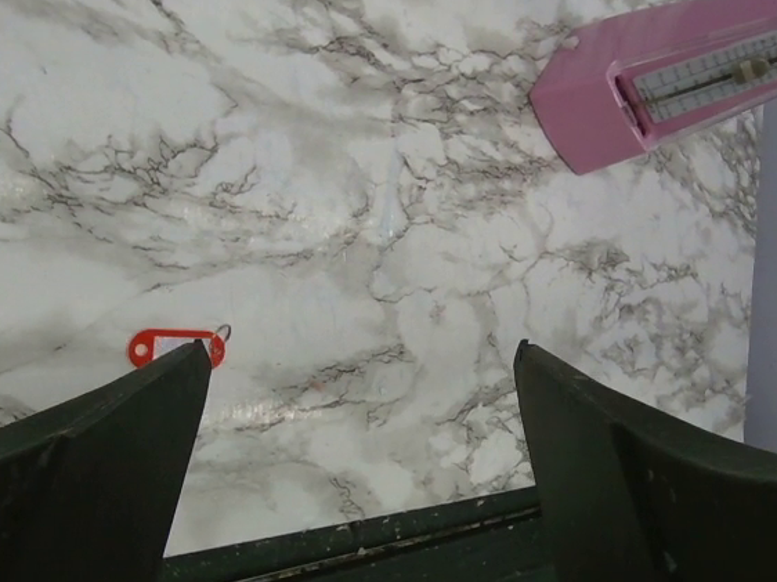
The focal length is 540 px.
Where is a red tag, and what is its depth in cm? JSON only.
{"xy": [151, 344], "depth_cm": 28.0}
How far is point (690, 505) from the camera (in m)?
0.066
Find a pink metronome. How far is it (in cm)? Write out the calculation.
Pixel: (639, 79)
Edge pixels: (665, 6), (704, 126)
Size in pixels = sqrt((704 - 665)**2 + (126 - 6)**2) = 126 px
Physical size ~ 9.5 cm
Depth = focal length * physical size / size in pixels = 540 * 9.5 / 126 = 40.7 cm
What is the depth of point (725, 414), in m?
0.668
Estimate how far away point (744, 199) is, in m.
0.683
